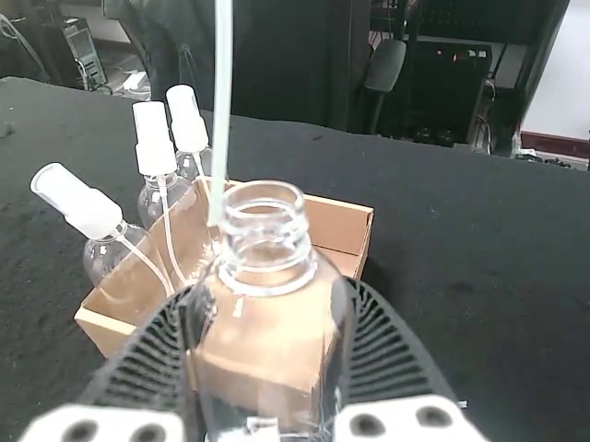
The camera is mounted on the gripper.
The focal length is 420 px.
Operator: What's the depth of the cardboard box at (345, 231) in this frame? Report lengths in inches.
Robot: About 13.0 inches.
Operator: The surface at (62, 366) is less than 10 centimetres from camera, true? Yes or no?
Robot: No.
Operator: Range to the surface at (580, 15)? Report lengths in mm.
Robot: About 1291 millimetres.
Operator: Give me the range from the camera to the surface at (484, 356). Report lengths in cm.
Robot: About 26.8 centimetres.
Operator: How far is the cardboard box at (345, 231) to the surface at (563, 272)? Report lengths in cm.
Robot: About 16.0 centimetres.
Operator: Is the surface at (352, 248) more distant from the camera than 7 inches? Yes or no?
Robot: Yes.
